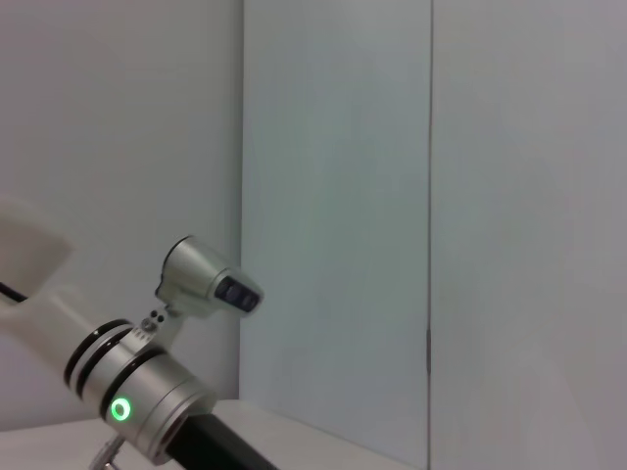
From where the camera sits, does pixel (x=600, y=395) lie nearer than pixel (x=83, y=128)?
Yes.
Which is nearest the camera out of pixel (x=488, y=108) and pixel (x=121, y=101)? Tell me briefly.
The nearer one is pixel (x=488, y=108).
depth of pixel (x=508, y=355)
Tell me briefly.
Pixel (x=508, y=355) sits about 0.619 m away.
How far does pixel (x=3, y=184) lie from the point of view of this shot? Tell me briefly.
Estimated at 0.769 m.
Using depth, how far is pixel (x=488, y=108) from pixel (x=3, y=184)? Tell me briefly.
Looks like 0.605 m.
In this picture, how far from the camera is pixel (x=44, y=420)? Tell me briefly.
Close to 0.804 m.
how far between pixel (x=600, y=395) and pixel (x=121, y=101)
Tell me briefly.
Just about 0.708 m.
